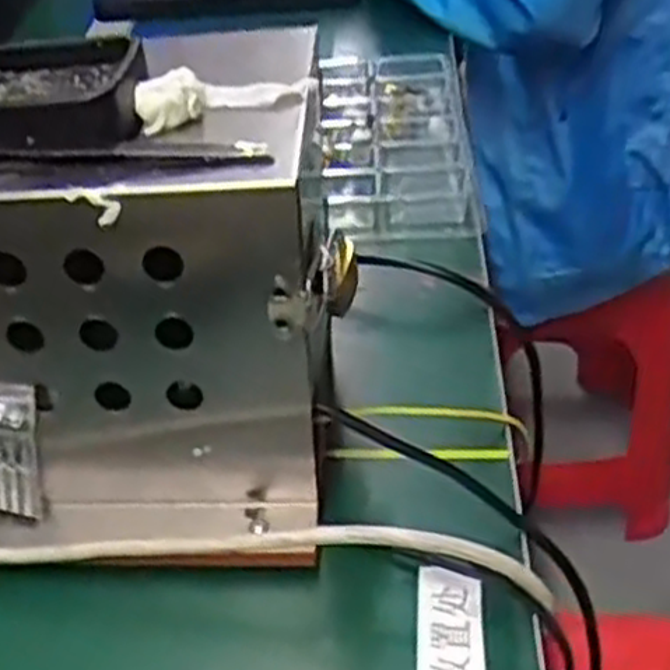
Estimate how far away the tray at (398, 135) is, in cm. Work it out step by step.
Opposite edges: (398, 55), (398, 241)
Physical span ≈ 13.2 cm
Span in the image = 241 − 55 = 186 px
Focal length ≈ 1010 px
Distance = focal length × physical span / span in the image = 1010 × 13.2 / 186 = 71.7 cm
